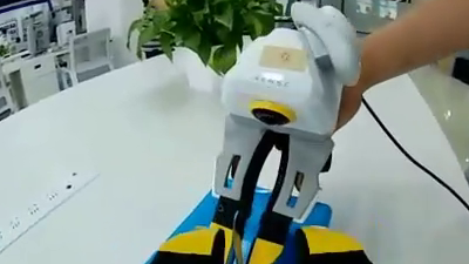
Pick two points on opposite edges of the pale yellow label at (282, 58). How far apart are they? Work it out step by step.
Real size: about 2.4 cm
Edges: (262, 56), (306, 61)
Size in pixels = sqrt((306 - 262)^2 + (61 - 56)^2) = 44 px
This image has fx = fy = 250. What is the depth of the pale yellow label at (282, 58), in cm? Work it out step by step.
Distance = focal length * real size / size in pixels = 250 * 2.4 / 44 = 13.6 cm
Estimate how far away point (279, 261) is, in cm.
21.6
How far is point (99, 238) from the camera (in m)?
0.22
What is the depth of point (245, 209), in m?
0.18
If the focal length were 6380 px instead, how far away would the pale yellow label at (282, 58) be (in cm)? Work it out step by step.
Distance = focal length * real size / size in pixels = 6380 * 2.4 / 44 = 348.0 cm
